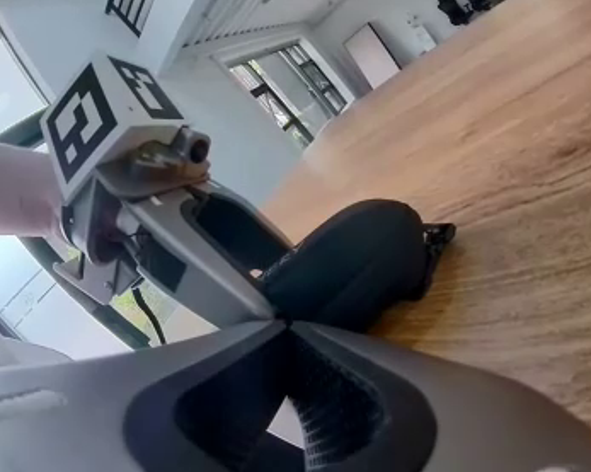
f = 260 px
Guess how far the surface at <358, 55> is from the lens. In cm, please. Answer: Roughly 428.0cm
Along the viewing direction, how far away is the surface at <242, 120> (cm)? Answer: Roughly 296.2cm
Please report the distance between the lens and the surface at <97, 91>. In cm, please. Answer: Roughly 10.3cm
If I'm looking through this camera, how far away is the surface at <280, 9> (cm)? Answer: Roughly 290.4cm
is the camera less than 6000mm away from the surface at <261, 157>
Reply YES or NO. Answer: YES
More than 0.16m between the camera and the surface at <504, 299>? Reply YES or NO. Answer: NO
